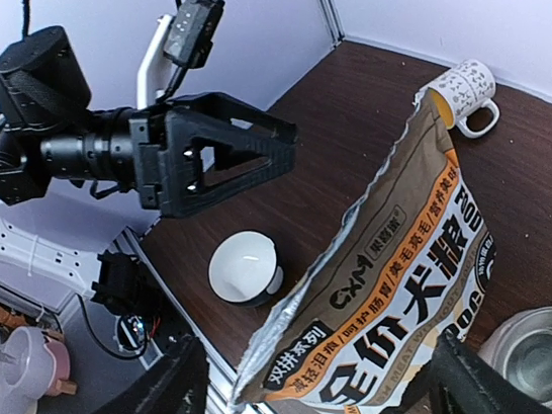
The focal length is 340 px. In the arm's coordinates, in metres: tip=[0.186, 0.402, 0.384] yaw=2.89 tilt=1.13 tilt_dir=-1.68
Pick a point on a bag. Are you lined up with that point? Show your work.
Bag: pixel (342, 346)
Where the gripper would land if lowered straight down: (388, 387)
Offset right in the image ≈ -0.024 m
Offset up in the image ≈ 0.029 m
Image right, in the arm's axes = (cos(yaw), sin(yaw)) = (cos(2.89), sin(2.89)) = (-0.969, 0.249)
Image up, in the arm's axes = (-sin(yaw), cos(yaw)) = (-0.249, -0.969)
Move = offset right · image right + offset up · image up = -0.024 · (-0.969, 0.249) + 0.029 · (-0.249, -0.969) = (0.016, -0.034) m
Goal = tip + move = (0.186, 0.402) + (0.016, -0.034) = (0.202, 0.368) m
Length of the move = √(0.016² + (-0.034)²) = 0.038 m
Lined up (within 0.02 m)? 0.038 ≥ 0.02, so no
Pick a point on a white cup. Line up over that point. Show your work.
White cup: pixel (245, 272)
Where the gripper would land if lowered straight down: (388, 387)
Offset right in the image ≈ -0.221 m
Offset up in the image ≈ 0.195 m
Image right, in the arm's axes = (cos(yaw), sin(yaw)) = (cos(2.89), sin(2.89)) = (-0.969, 0.249)
Image up, in the arm's axes = (-sin(yaw), cos(yaw)) = (-0.249, -0.969)
Move = offset right · image right + offset up · image up = -0.221 · (-0.969, 0.249) + 0.195 · (-0.249, -0.969) = (0.166, -0.244) m
Goal = tip + move = (0.186, 0.402) + (0.166, -0.244) = (0.352, 0.158) m
Length of the move = √(0.166² + (-0.244)²) = 0.295 m
Lined up before the move (within 0.02 m)? 0.295 ≥ 0.02, so no
